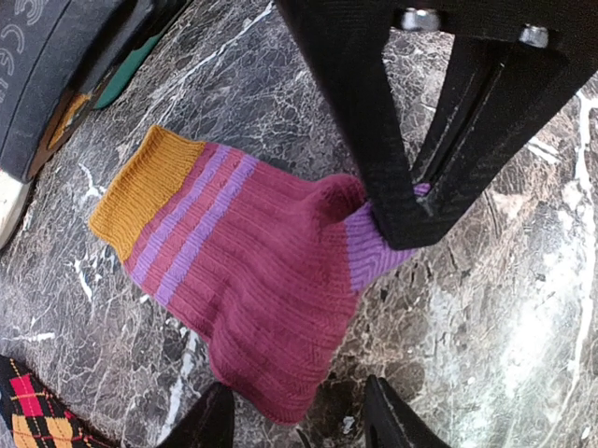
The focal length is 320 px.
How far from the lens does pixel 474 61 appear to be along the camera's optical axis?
0.187ft

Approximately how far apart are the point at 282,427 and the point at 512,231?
12.7cm

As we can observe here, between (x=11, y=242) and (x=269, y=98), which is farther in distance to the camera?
(x=11, y=242)

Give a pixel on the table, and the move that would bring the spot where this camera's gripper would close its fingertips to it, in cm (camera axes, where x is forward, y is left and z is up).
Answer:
(486, 308), offset (1.7, -7.4, 1.9)

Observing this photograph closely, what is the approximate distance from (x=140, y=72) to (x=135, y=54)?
1.8cm

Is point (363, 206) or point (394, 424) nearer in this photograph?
point (394, 424)

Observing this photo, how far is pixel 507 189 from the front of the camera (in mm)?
118

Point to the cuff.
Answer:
[145,191]

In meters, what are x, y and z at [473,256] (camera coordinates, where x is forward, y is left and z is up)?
(0.115, -0.073, -0.012)

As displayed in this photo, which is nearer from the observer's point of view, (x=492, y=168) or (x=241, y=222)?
(x=492, y=168)

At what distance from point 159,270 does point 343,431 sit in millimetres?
113

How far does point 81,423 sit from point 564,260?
27.9 cm

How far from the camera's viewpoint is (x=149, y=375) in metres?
0.15

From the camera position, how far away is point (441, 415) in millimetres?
99

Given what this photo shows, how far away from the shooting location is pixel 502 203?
117 millimetres

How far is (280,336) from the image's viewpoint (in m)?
0.09

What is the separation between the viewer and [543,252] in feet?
0.34

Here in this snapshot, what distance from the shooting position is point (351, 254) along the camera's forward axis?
8.4 centimetres

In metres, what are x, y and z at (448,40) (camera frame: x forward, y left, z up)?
(0.151, -0.092, 0.108)
